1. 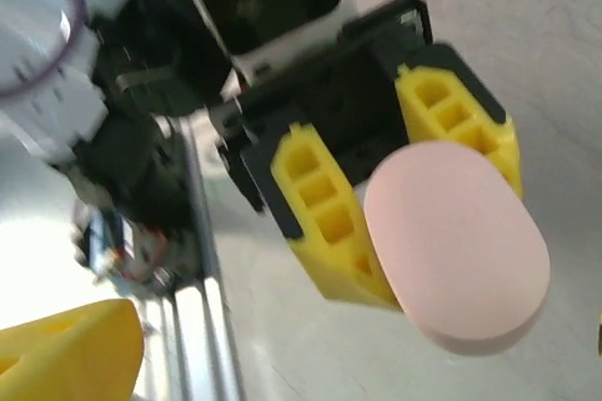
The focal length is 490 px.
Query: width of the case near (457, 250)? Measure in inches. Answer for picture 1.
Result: It measures about 1.6in.
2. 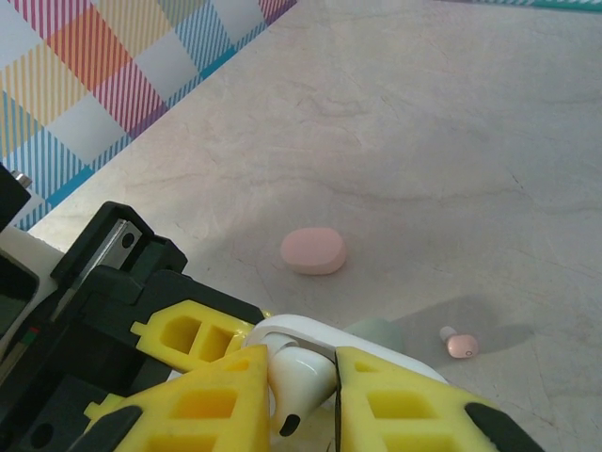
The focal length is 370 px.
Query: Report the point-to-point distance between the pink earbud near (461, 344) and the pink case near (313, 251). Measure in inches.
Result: It comes to 5.5in.
